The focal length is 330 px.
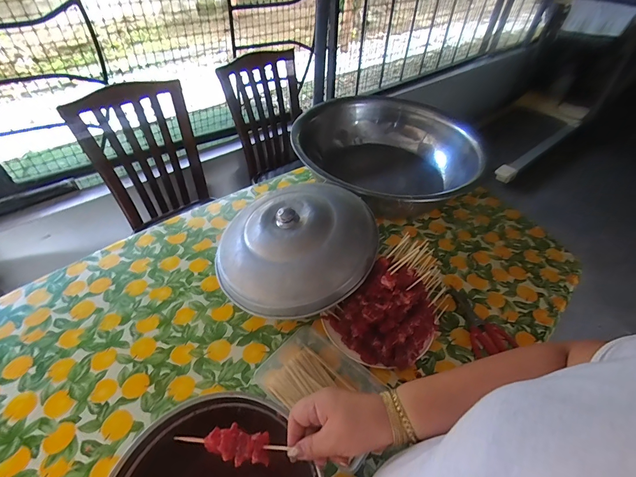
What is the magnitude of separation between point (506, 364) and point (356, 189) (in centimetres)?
55.3

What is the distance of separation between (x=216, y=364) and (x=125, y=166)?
96.3cm

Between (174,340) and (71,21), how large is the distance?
1139mm

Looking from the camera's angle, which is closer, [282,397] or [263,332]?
[282,397]

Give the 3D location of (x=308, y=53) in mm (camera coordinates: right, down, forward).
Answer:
(-50, -997, 1767)

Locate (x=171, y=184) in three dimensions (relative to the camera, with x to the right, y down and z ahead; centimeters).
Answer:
(-63.0, -23.4, 141.1)

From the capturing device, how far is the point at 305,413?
381mm

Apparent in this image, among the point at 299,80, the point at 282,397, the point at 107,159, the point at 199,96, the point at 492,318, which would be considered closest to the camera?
the point at 282,397

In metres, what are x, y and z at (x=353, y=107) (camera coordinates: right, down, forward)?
(0.137, -0.497, 1.247)

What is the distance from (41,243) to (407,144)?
145.2 centimetres

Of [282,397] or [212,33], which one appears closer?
[282,397]

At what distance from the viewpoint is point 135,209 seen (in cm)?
132.6

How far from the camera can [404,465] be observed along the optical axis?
31.5cm

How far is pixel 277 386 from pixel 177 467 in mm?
197

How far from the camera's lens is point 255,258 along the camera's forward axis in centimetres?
66.4

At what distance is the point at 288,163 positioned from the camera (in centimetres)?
185.3

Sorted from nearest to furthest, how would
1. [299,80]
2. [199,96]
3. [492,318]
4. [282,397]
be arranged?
[282,397] → [492,318] → [199,96] → [299,80]

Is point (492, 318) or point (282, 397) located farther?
point (492, 318)

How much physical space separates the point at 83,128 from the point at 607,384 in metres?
1.408

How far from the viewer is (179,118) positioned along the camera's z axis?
1313 millimetres

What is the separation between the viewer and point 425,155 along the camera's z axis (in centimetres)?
131.0

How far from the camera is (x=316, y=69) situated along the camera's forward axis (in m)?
1.871

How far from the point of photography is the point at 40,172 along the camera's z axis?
1.308 m
